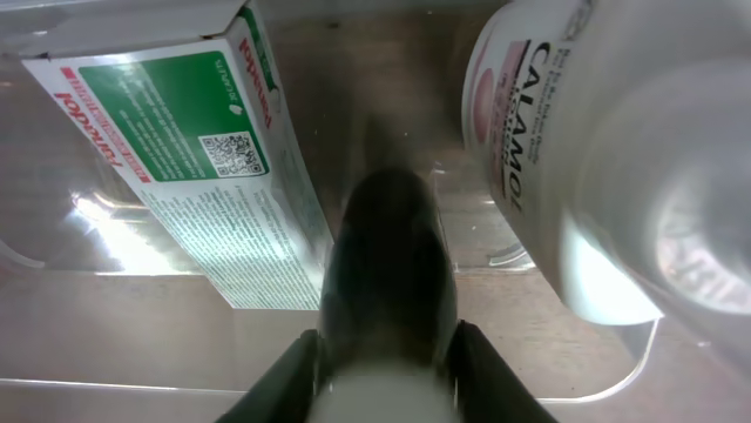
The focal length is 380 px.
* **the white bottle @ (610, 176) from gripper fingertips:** 0.067 m
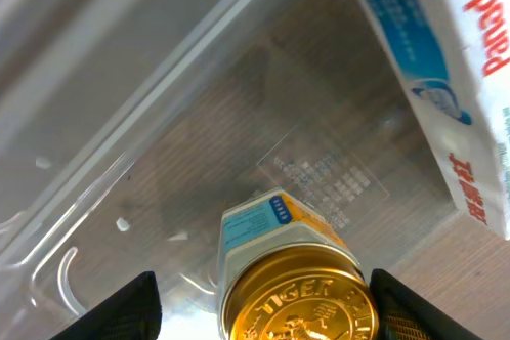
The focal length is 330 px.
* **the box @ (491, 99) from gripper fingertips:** 0.073 m
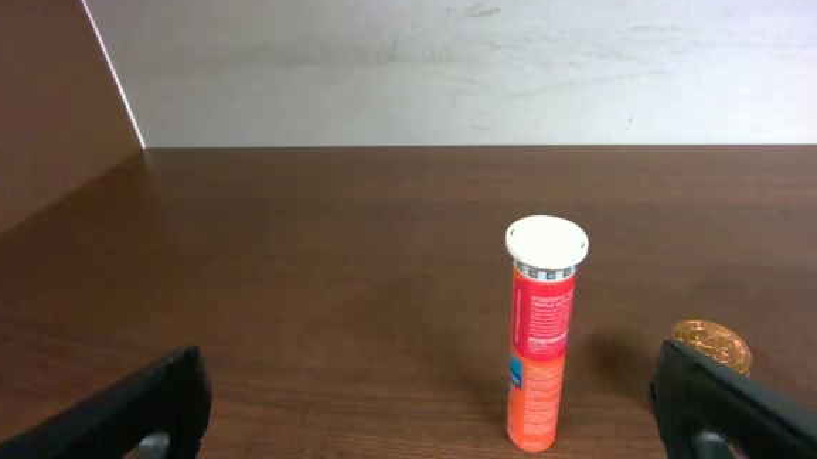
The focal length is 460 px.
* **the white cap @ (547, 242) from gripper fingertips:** 0.103 m
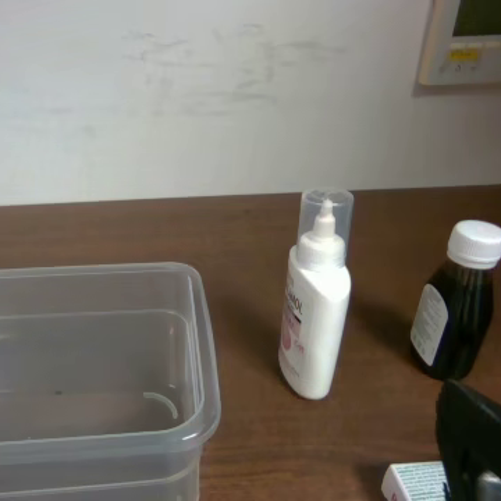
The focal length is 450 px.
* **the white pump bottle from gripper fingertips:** 0.197 m
